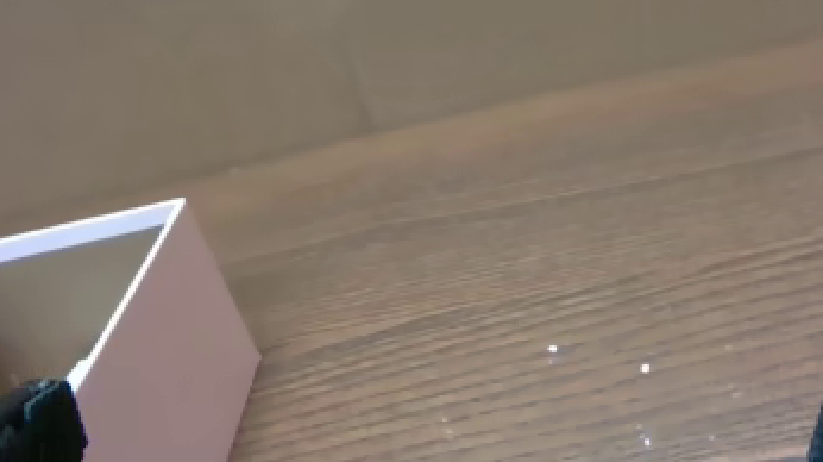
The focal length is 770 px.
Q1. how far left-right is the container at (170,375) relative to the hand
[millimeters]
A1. It's 114 mm to the left.

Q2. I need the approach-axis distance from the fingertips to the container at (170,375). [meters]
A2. Estimated 0.18 m.

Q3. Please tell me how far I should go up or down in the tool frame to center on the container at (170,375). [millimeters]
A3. You'd move 153 mm down.

